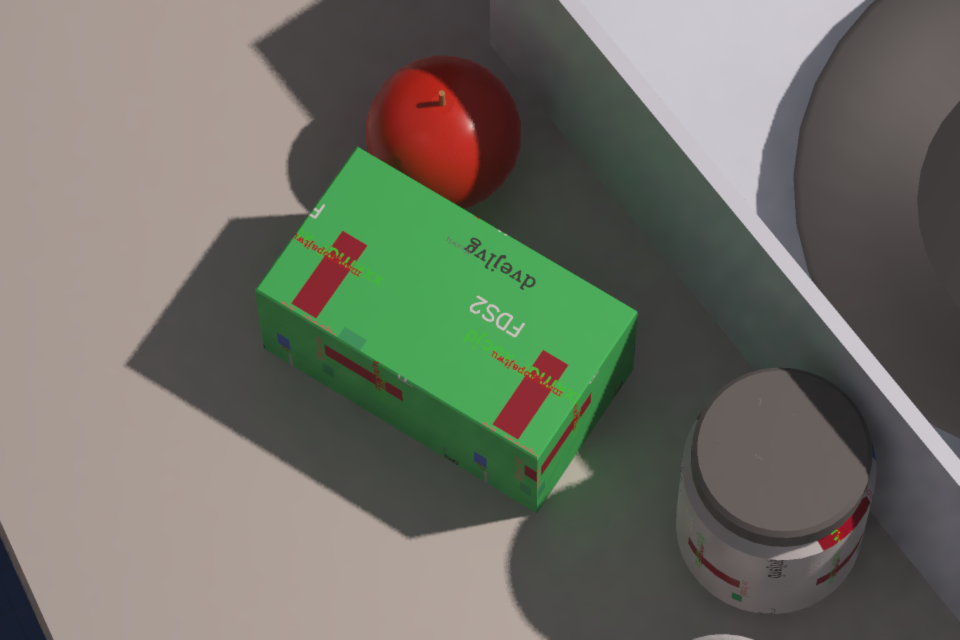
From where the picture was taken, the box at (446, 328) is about 5.3 ft away.
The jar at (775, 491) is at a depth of 5.1 ft.
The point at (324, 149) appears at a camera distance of 5.6 ft.
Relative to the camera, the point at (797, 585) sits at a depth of 5.2 ft.
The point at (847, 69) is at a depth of 5.6 ft.
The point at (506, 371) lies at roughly 5.3 ft from the camera.
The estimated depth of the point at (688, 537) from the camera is 5.3 ft.
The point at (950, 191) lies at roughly 5.6 ft from the camera.
